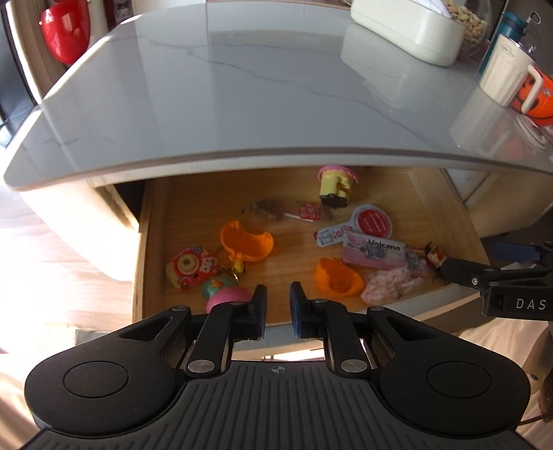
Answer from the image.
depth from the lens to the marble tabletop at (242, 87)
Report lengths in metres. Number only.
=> 0.219
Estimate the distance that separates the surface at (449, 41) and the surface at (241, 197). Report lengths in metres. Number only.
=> 0.448
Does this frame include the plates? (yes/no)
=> no
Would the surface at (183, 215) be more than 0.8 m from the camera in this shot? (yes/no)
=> no
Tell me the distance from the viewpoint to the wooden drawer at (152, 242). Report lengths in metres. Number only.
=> 0.262
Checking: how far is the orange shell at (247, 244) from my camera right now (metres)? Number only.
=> 0.306
